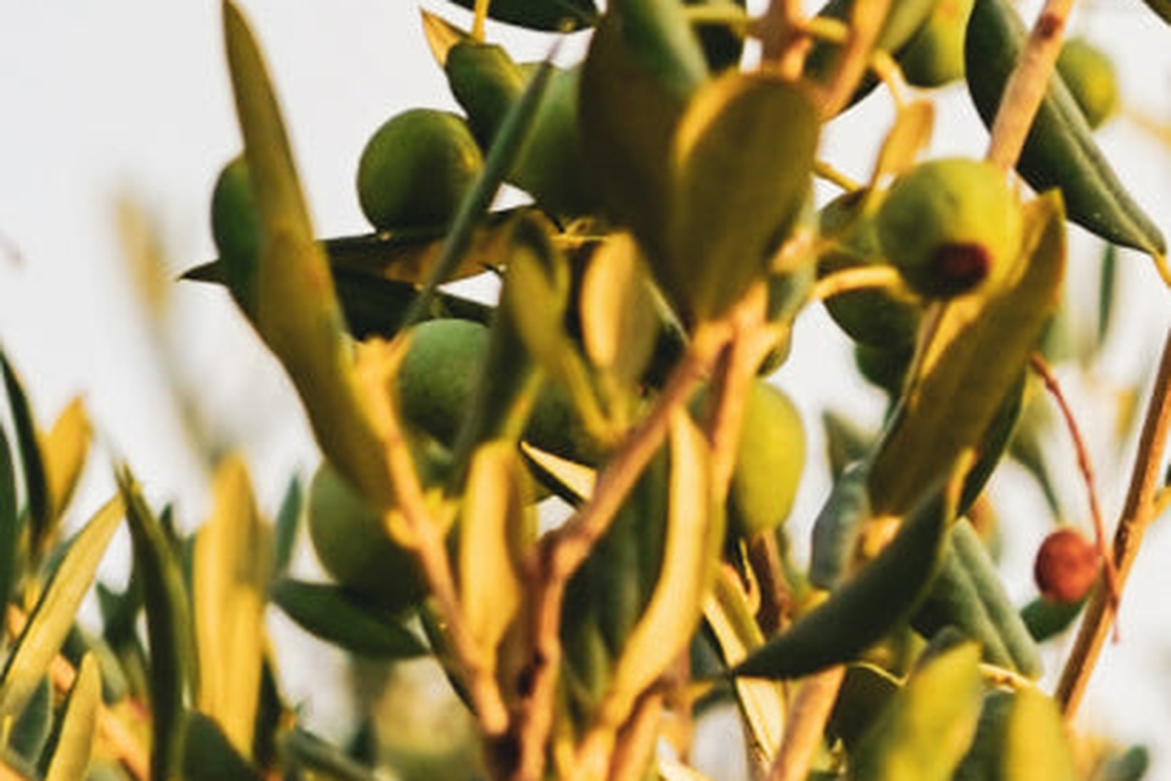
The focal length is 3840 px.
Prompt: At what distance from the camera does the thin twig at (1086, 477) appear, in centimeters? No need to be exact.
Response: 52 centimeters or so.

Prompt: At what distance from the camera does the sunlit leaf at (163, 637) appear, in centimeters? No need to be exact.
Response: 42 centimeters or so.

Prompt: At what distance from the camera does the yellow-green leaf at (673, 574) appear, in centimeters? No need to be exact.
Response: 41 centimeters or so.

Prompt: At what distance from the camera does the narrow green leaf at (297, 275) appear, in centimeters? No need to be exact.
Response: 40 centimeters or so.

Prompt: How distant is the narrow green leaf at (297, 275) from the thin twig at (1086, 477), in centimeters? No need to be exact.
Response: About 16 centimeters.

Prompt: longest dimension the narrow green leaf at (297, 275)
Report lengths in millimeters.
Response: It comes to about 53 millimeters.

